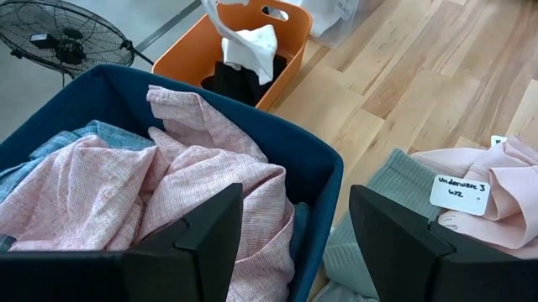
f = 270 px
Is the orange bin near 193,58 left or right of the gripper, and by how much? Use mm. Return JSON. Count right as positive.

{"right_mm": -123}

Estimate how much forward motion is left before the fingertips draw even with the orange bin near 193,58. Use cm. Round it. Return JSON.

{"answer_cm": 32}

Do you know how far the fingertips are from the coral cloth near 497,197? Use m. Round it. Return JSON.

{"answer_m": 0.27}

